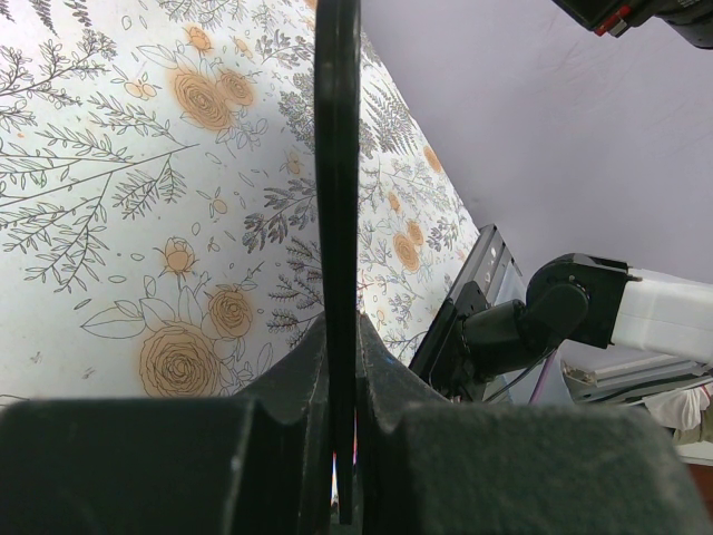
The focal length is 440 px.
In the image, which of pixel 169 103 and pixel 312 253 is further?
pixel 312 253

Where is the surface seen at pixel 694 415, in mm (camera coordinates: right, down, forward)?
(951, 393, 1183)

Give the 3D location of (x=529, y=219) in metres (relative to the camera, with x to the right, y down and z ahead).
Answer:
(0.266, -0.077, 0.637)

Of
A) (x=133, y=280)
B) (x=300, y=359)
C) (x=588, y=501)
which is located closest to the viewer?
(x=588, y=501)

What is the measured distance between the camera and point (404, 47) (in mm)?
606

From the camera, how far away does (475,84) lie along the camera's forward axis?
0.589 m

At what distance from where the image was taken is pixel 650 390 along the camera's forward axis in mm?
625

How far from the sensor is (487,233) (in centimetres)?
63.6

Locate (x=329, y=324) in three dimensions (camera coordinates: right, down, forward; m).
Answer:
(-0.003, 0.010, 0.080)

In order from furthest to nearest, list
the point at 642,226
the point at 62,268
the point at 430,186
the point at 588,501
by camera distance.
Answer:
1. the point at 642,226
2. the point at 430,186
3. the point at 62,268
4. the point at 588,501

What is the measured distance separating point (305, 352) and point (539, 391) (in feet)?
1.689

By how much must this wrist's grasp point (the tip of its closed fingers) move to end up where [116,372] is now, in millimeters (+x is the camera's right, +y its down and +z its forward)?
(-92, 23, 25)

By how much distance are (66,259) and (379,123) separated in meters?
0.378

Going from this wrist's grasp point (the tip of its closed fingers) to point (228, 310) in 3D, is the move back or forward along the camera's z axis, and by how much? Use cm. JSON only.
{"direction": "forward", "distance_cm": 7.9}

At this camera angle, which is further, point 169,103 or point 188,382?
point 169,103

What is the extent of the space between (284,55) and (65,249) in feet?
0.911

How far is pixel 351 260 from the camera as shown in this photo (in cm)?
7.0

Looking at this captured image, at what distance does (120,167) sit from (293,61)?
0.232 metres

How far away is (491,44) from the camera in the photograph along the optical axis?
0.562m

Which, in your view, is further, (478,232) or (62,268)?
(478,232)

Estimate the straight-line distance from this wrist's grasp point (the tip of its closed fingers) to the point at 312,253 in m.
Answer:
0.158

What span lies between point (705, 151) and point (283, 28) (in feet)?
1.663

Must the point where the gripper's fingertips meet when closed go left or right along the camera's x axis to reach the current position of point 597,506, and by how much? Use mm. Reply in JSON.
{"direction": "right", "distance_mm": 18}

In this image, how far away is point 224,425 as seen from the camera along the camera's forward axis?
0.037m

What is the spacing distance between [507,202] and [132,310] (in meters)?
0.568

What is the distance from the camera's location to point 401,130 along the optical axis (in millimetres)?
528

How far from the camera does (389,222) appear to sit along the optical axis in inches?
16.19
